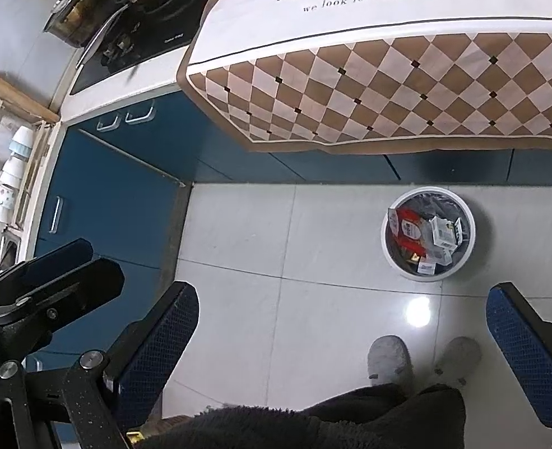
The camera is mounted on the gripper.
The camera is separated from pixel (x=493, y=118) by 50.2 cm.
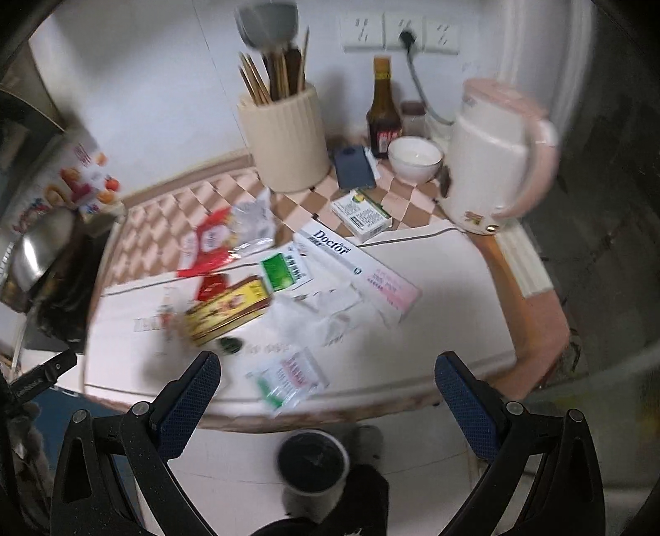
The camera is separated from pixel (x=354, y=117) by 54.4 cm.
